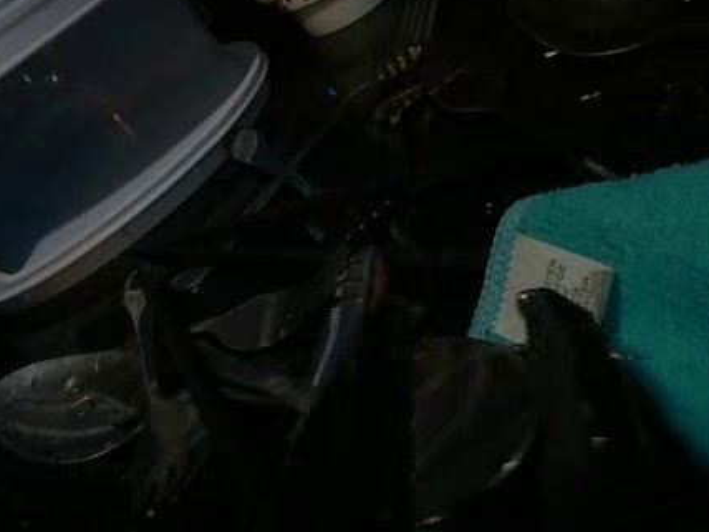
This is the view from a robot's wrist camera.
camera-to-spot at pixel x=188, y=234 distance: 0.33 metres
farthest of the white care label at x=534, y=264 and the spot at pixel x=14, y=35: the spot at pixel x=14, y=35
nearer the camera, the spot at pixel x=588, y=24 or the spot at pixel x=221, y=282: the spot at pixel x=588, y=24
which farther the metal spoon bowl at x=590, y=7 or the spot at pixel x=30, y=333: the spot at pixel x=30, y=333
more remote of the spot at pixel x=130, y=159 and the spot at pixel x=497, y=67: the spot at pixel x=130, y=159
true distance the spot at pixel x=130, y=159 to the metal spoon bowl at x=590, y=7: 0.27 metres
